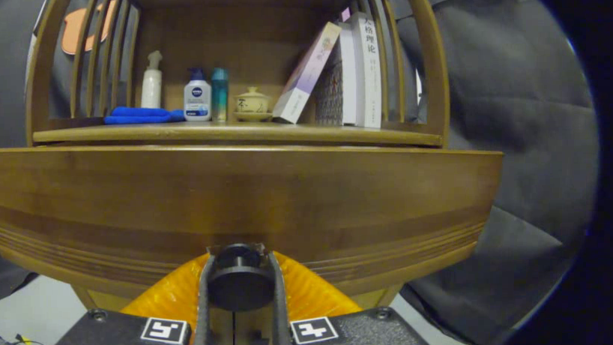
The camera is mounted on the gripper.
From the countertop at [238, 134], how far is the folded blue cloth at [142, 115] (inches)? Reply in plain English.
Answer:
As the crow flies, the countertop at [238, 134] to the folded blue cloth at [142, 115] is 10.3 inches.
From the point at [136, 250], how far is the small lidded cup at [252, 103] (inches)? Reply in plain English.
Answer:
As the crow flies, the point at [136, 250] to the small lidded cup at [252, 103] is 14.9 inches.
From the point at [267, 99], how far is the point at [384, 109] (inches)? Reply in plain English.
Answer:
As the crow flies, the point at [267, 99] to the point at [384, 109] is 9.2 inches.
